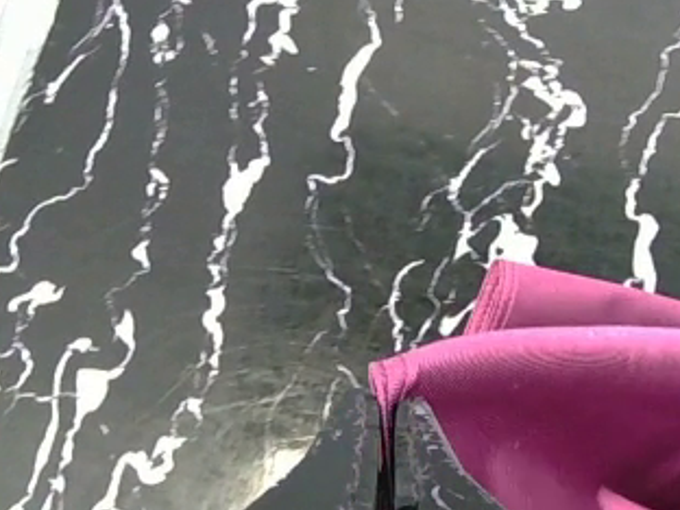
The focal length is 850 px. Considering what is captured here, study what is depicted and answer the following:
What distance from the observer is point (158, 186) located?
38.8 centimetres

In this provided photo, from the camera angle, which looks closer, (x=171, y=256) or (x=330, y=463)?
(x=330, y=463)

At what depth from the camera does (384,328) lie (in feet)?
1.185

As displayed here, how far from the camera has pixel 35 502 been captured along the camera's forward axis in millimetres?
360

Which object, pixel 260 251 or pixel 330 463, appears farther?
pixel 260 251

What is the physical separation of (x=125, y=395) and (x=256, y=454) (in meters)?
0.062

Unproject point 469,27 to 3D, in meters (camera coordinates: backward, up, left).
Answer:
(-0.390, 0.103, -0.060)

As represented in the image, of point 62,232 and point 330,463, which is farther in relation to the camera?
point 62,232

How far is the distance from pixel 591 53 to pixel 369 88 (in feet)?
0.332

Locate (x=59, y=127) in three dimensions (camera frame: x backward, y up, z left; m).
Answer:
(-0.401, 0.057, 0.127)

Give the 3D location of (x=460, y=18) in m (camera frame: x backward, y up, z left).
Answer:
(-0.392, 0.107, -0.056)

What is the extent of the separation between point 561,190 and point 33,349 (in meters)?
0.239

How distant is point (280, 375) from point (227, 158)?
0.101 meters

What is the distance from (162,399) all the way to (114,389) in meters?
0.022

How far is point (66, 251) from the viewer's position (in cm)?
38.6

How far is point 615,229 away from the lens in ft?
1.182

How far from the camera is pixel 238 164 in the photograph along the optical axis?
387 millimetres

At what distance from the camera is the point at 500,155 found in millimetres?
374

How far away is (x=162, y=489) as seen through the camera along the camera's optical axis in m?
0.356

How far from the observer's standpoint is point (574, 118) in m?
0.374

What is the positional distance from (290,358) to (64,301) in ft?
0.340
